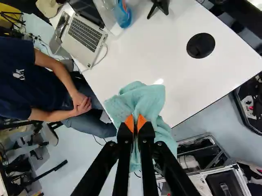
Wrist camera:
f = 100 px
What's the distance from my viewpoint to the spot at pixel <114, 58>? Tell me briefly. Roughly 50.3cm.
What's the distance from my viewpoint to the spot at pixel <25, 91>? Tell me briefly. Roughly 58.8cm.
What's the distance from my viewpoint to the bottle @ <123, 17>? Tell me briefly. Roughly 41.0cm.
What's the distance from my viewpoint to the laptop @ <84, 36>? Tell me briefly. Roughly 56.0cm.
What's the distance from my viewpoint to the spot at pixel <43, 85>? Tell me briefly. Roughly 67.1cm.
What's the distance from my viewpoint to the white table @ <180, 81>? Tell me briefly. Roughly 38.3cm.
